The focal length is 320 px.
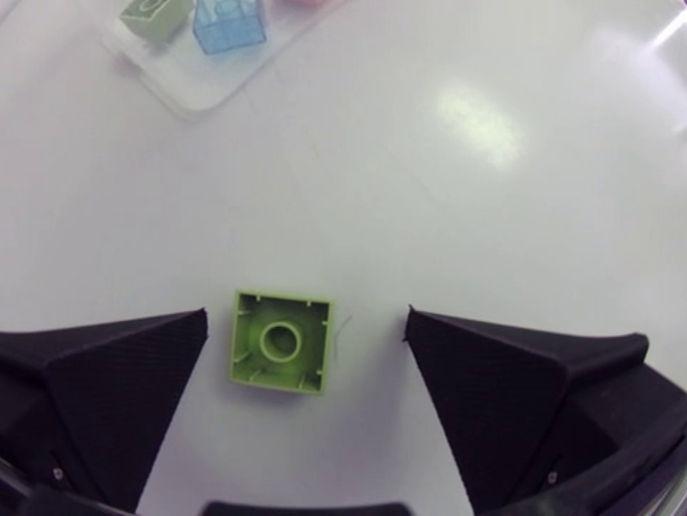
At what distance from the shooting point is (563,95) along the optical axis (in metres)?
0.133

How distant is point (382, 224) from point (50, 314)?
17.2cm

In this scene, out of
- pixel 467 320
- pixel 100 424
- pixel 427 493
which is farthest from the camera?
pixel 427 493

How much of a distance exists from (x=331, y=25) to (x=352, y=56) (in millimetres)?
25

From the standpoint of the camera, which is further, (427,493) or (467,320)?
(427,493)

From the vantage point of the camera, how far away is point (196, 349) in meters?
0.102

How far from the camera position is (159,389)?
71 millimetres

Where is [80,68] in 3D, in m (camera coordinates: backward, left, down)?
(-0.131, 0.168, -0.122)

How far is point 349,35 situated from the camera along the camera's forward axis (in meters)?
0.133

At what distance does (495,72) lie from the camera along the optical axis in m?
0.133

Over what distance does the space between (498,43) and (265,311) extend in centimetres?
17.9

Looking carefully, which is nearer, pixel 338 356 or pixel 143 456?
pixel 143 456

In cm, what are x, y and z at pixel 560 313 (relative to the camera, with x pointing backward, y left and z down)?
(-12.2, -9.9, 2.6)

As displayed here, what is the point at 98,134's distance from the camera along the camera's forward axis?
0.126 metres

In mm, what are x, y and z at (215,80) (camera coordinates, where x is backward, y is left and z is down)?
(-130, 60, -84)

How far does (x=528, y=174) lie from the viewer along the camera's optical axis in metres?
0.128

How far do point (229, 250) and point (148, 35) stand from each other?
0.406ft

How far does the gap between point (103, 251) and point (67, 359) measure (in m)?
0.106

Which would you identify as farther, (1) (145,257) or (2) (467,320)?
(1) (145,257)

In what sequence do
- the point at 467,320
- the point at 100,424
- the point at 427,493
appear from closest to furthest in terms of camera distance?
1. the point at 100,424
2. the point at 467,320
3. the point at 427,493

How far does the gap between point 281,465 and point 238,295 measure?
7.5 cm

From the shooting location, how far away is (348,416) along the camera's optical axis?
116 millimetres

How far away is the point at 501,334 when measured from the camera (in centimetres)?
6.7
